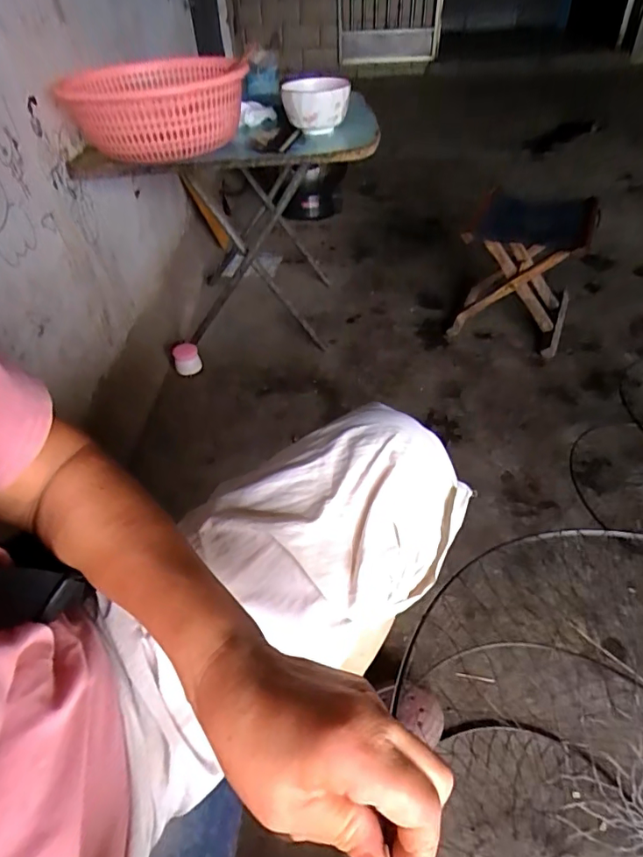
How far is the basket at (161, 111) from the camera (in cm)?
89.1
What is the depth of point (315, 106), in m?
0.900
